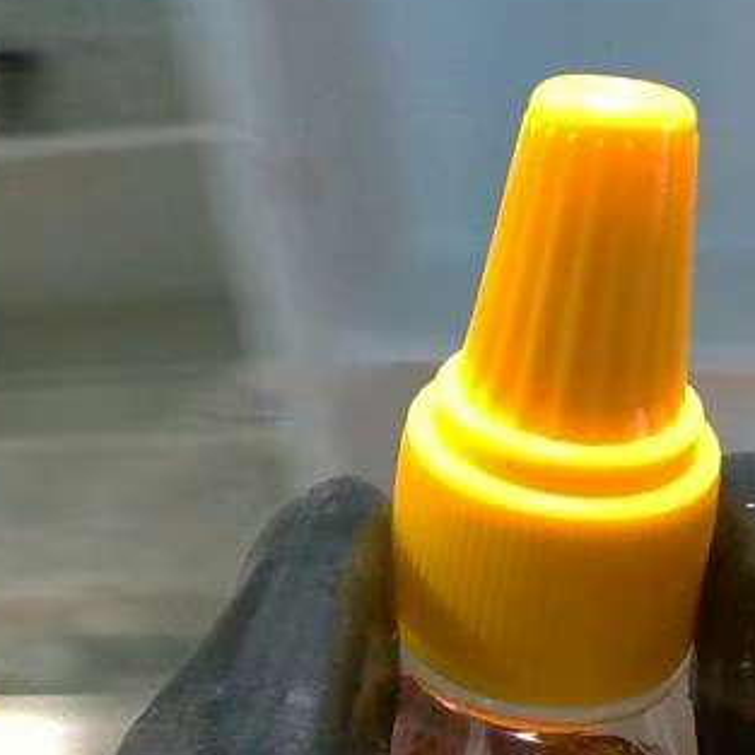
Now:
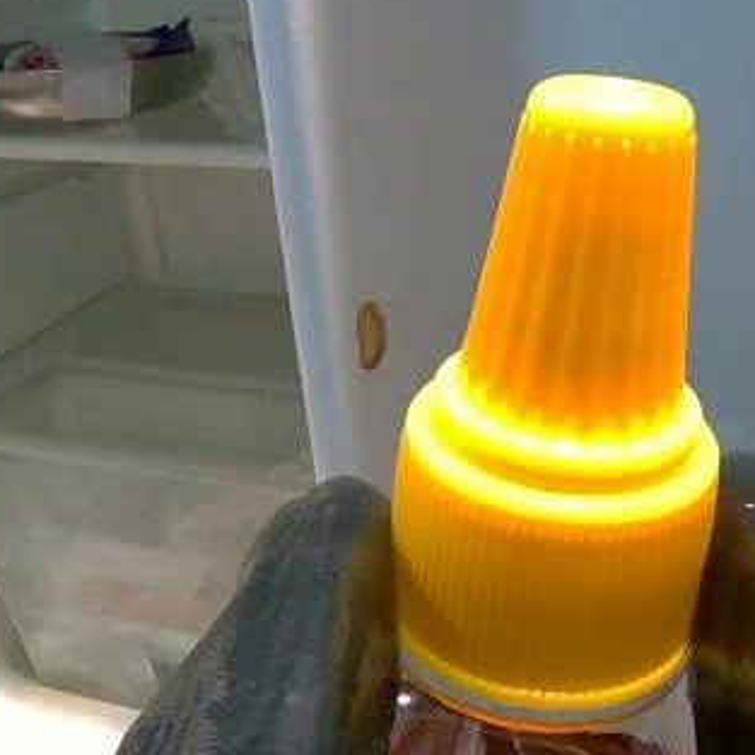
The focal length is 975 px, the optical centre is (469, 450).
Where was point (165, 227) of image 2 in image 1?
[7, 248]
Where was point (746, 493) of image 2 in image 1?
on the gripper
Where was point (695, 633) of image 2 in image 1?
on the gripper
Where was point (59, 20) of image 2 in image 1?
out of view
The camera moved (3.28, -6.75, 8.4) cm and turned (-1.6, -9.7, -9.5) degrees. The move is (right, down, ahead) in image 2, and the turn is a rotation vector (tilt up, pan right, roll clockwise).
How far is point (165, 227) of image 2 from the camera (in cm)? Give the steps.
Match in image 1: (7, 248)
Lens distortion: small
With the camera's turn undone = (7, 248) rotated by (1.6, 9.7, 9.5) degrees = (231, 176)
Disparity in x = 231 - 165 = 66 px
Pixels from centre = 231 - 469 = -238 px
Depth = (focal length * move right - pixels from centre * move ahead) / disparity = (975 * 3.28 - (-238) * 8.4) / 66 = (3198 - (-1999.2)) / 66 = 5197.2 / 66 = 78.7 cm
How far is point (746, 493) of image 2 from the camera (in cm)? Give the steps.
Match in image 1: it moves with the camera, so can't triangulate
Estimated depth: about 8.4 cm
